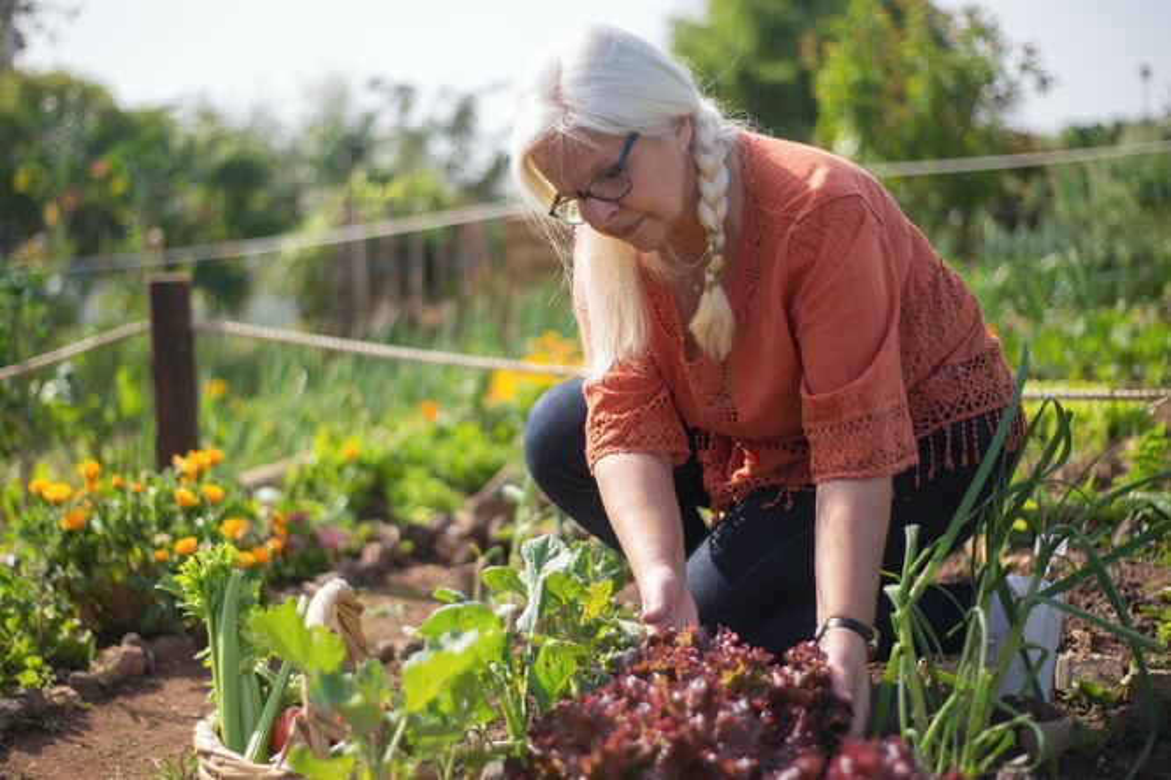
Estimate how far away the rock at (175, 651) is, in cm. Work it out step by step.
Endpoints: (150, 650), (195, 650)
Physical size ≈ 10.1 cm
Size in the image = 195 − 150 = 45 px
Focal length ≈ 1260 px
Depth = focal length × physical size / size in the image = 1260 × 10.1 / 45 = 282.8 cm
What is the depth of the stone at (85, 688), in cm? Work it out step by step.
Endpoints: (75, 671), (99, 700)
Physical size ≈ 7.8 cm
Size in the image = √((99 − 75)² + (700 − 671)²) = 38 px
Depth = focal length × physical size / size in the image = 1260 × 7.8 / 38 = 258.6 cm
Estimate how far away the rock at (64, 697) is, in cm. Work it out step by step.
Endpoints: (46, 696), (81, 696)
Physical size ≈ 6.9 cm
Size in the image = 81 − 46 = 35 px
Depth = focal length × physical size / size in the image = 1260 × 6.9 / 35 = 248.4 cm
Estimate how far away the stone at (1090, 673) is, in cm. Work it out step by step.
Endpoints: (1054, 672), (1125, 672)
Physical size ≈ 11.9 cm
Size in the image = 1125 − 1054 = 71 px
Depth = focal length × physical size / size in the image = 1260 × 11.9 / 71 = 211.2 cm
